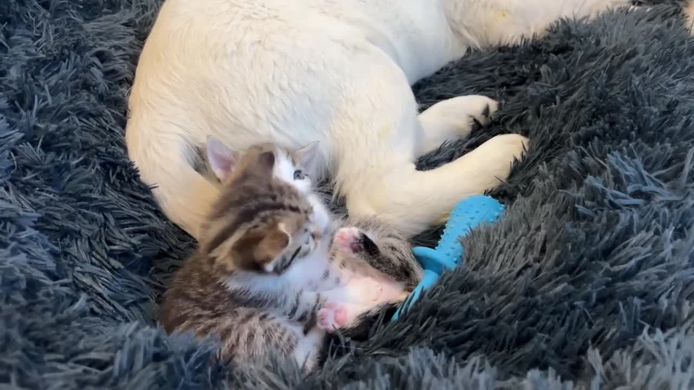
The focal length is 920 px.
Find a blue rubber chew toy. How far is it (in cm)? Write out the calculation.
Pixel: (451, 242)
Edge pixels: (391, 318), (488, 196)
Size in pixels = √((488 - 391)² + (318 - 196)²) = 156 px
Physical size ≈ 12.5 cm
Depth = focal length × physical size / size in pixels = 920 × 12.5 / 156 = 73.7 cm
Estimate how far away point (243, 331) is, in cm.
68.4
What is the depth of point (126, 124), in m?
0.821
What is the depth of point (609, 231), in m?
0.662
